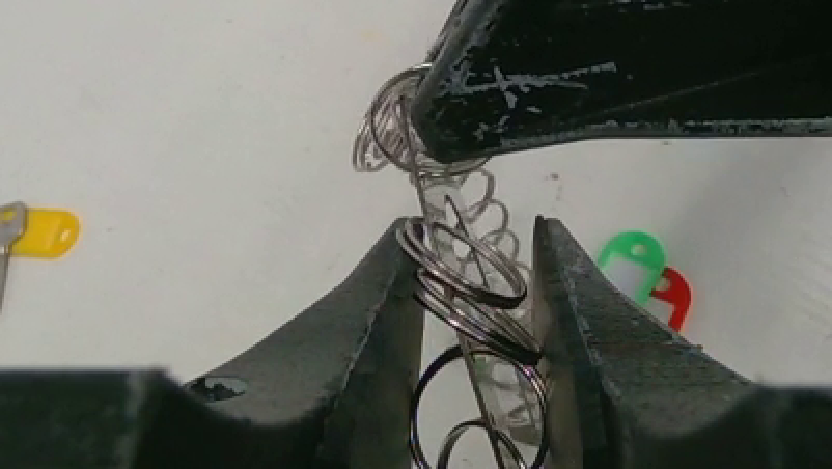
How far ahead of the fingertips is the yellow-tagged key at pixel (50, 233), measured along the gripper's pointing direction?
Close to 0.111 meters.
